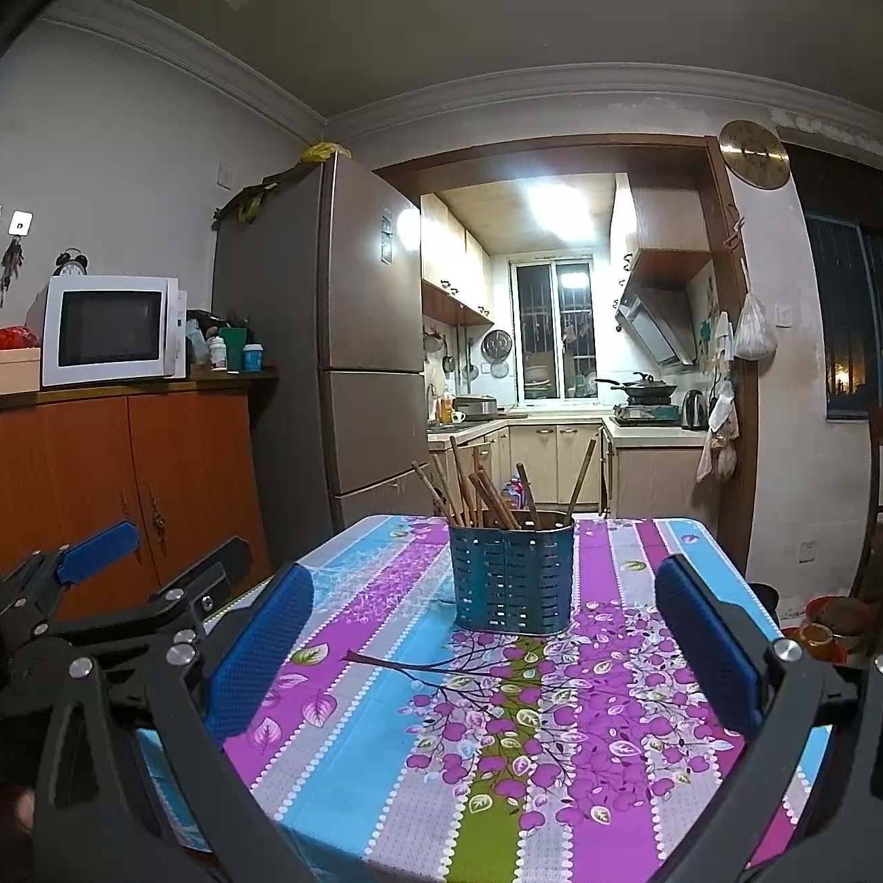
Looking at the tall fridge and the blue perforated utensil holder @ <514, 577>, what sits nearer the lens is the blue perforated utensil holder.
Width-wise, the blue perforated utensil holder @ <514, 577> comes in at 14 cm.
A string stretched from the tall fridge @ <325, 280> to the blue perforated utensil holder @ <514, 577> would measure 97 cm.
